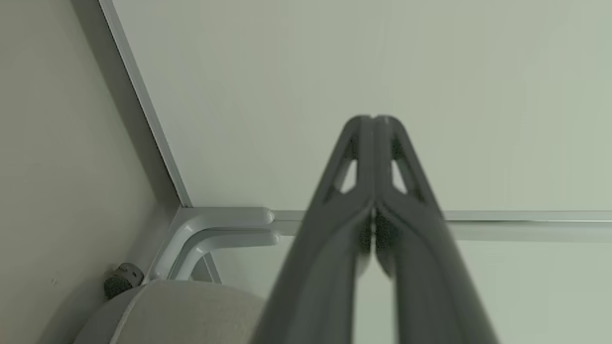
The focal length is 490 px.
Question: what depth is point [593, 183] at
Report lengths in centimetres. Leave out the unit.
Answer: 79.0

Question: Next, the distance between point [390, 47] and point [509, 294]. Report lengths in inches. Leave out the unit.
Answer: 24.8

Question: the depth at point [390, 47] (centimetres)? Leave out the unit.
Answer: 68.1

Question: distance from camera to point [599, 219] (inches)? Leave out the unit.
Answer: 33.1

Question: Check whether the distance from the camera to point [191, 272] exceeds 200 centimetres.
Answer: No

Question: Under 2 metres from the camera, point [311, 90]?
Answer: Yes

